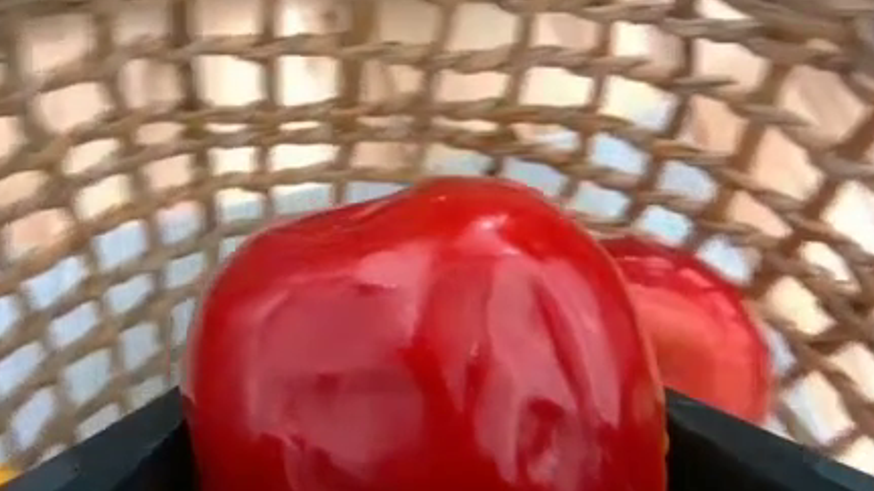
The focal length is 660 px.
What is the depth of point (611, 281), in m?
0.09
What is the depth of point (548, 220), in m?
0.09
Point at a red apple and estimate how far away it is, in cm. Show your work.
Pixel: (426, 388)
Opposite edges: (185, 408), (664, 408)
Size in pixels = 664 - 185 = 479 px
True size ≈ 6.1 cm
Depth = focal length · true size / size in pixels = 660 · 6.1 / 479 = 8.4 cm
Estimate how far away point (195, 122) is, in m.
0.22
